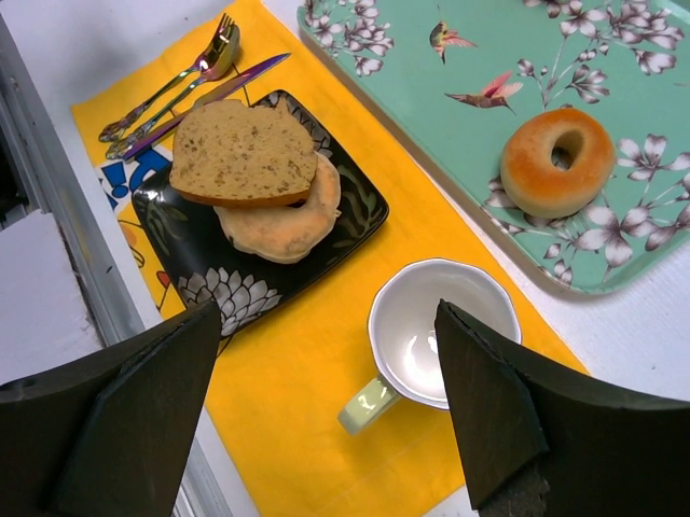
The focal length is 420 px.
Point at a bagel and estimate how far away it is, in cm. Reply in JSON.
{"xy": [544, 191], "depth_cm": 33.0}
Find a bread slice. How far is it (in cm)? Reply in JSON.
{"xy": [240, 156], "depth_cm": 33.4}
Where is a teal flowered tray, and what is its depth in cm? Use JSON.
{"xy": [607, 58], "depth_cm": 40.0}
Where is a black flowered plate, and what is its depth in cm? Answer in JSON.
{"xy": [202, 263], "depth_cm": 38.9}
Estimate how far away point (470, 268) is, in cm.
24.2
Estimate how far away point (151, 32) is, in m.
0.528
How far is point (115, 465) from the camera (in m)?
0.078
